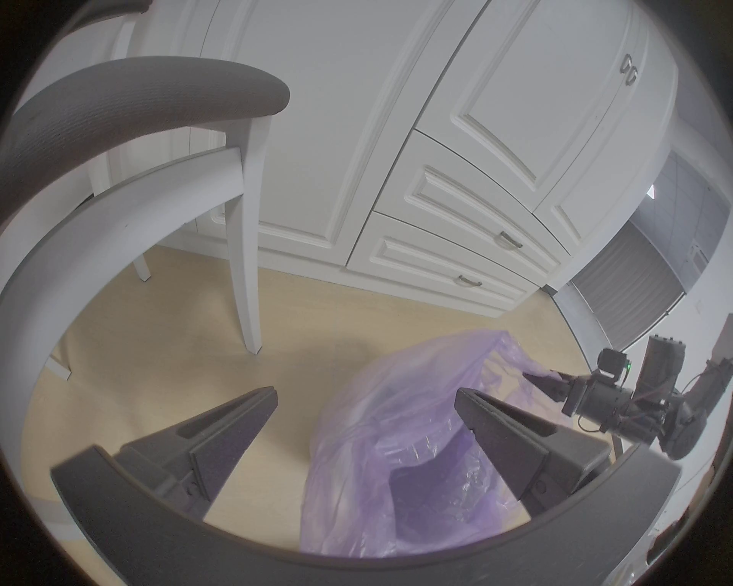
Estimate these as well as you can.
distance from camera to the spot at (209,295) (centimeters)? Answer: Roughly 41.1 cm
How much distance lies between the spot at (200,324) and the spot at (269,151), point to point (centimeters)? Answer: Roughly 39.1 cm
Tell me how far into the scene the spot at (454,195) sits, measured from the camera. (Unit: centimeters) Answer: Roughly 38.7 cm
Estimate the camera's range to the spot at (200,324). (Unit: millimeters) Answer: Roughly 362 mm
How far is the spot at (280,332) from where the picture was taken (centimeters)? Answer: Roughly 43.7 cm
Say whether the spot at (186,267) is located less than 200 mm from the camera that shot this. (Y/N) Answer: N
